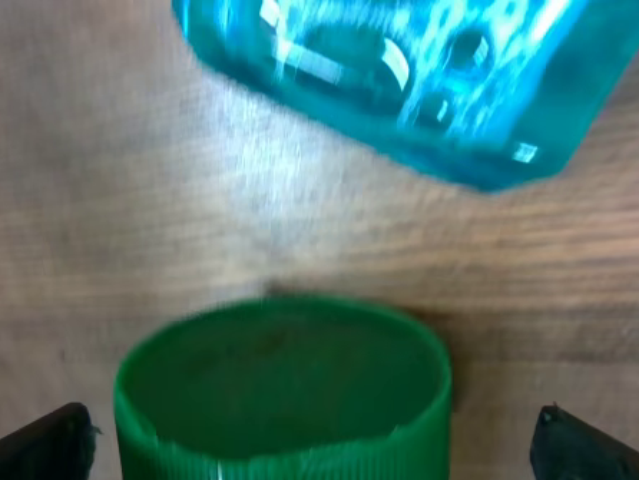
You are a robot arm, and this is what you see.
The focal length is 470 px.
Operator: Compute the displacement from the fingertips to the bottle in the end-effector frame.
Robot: Roughly 22 millimeters right, 66 millimeters up and 0 millimeters forward.
